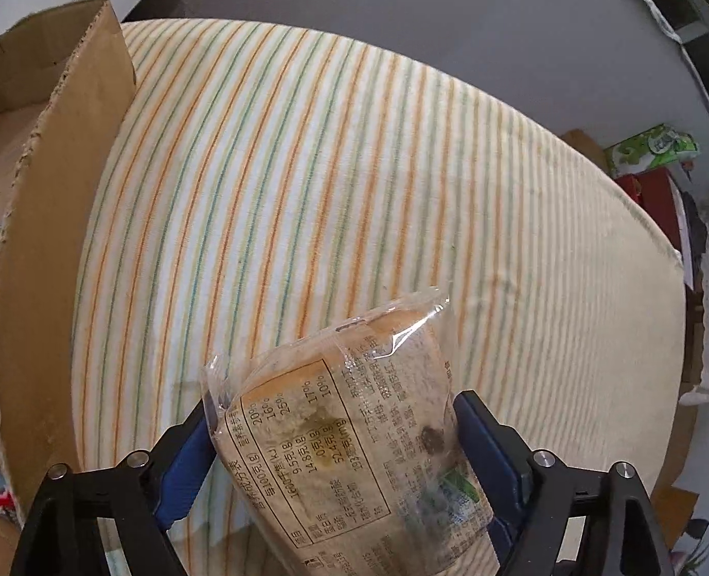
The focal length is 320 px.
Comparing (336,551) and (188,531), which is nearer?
(336,551)

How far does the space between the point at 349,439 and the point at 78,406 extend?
117mm

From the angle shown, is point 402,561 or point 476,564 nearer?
point 402,561

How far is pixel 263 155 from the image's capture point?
0.407 feet

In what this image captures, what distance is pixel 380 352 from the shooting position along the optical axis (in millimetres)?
93

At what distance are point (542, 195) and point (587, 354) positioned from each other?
0.116 meters

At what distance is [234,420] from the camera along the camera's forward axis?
0.260ft

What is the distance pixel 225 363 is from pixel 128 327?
4.4 centimetres

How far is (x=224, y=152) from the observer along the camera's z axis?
119mm

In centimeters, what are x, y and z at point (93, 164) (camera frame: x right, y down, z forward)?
(-9.7, -4.9, 8.3)

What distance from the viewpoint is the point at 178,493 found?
6.1 centimetres

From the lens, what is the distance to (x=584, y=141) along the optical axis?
638 mm

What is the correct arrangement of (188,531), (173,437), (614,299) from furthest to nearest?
(614,299), (188,531), (173,437)

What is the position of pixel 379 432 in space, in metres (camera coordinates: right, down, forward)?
(0.008, 0.043, 0.087)

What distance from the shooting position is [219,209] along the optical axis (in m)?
0.117

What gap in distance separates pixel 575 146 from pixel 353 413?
90.4cm

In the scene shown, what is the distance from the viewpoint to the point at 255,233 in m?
0.121
